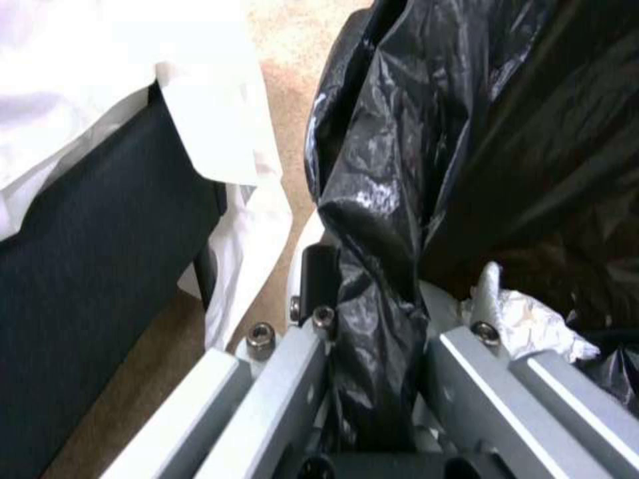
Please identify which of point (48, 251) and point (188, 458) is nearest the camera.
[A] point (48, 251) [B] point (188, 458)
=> [B]
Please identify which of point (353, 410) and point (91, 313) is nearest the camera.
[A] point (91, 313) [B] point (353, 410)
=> [B]
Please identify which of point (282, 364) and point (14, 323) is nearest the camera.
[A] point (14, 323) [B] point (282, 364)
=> [B]
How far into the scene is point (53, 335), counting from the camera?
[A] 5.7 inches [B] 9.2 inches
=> [B]
